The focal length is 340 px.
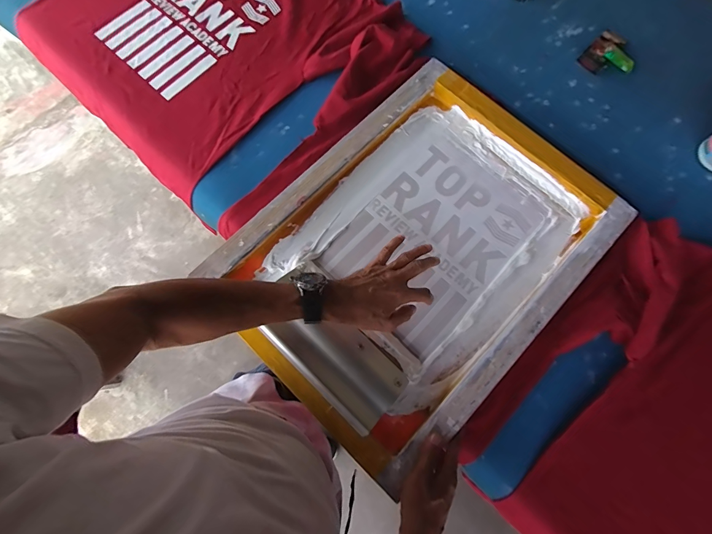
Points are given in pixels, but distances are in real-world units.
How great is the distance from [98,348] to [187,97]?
568mm

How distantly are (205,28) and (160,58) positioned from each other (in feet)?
0.38

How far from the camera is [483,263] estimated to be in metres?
0.59

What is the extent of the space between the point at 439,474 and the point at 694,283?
1.707 feet

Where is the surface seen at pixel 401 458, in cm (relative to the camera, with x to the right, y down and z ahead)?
(6.4, 27.3, 48.9)

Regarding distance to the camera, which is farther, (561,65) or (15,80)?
(15,80)

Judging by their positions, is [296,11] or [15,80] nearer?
[296,11]

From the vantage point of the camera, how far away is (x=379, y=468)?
1.602ft

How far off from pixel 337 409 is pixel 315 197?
0.35 meters

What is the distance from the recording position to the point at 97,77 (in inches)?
26.42

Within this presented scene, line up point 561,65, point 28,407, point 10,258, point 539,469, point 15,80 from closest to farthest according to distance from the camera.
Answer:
point 28,407
point 539,469
point 561,65
point 10,258
point 15,80

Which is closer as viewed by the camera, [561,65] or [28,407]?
[28,407]

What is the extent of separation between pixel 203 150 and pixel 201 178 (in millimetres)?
58

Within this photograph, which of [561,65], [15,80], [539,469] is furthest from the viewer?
[15,80]

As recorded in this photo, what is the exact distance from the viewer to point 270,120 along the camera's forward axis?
660 mm

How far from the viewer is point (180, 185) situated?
0.64 metres

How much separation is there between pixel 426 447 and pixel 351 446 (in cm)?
10.6

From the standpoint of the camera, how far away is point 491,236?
60.3cm

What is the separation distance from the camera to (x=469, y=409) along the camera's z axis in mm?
500

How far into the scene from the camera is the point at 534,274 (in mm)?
584

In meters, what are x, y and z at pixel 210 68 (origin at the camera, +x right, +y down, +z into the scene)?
(-0.296, -0.404, 0.698)

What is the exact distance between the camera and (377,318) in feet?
1.54

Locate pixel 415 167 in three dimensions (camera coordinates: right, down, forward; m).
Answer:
(0.110, -0.184, 0.637)
